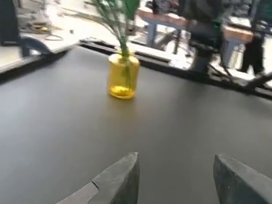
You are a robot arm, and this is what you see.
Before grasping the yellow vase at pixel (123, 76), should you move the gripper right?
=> no
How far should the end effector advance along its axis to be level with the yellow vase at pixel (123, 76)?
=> approximately 0.384 m
